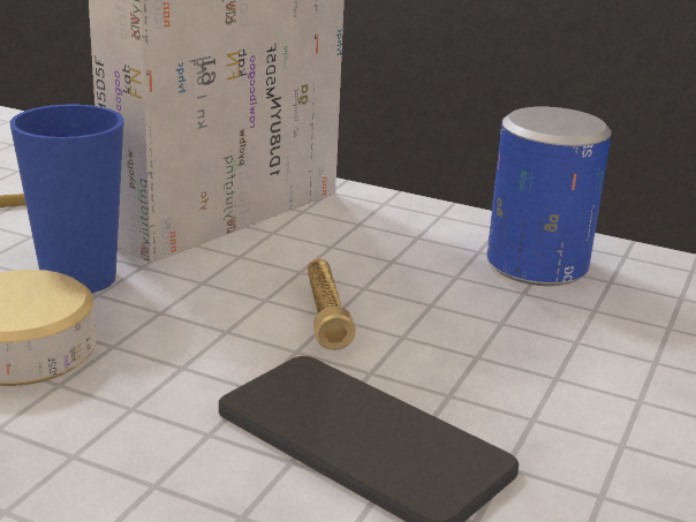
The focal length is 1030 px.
The front-to-back separation from the phone at x=371, y=443 back to the cup at x=72, y=188 is 4.3 inches.
The z-distance from the camera to the bolt at x=331, y=315 is 24.4 inches.
The actual distance between the bolt at x=331, y=315 and point x=331, y=63 is close to 10.4 inches.
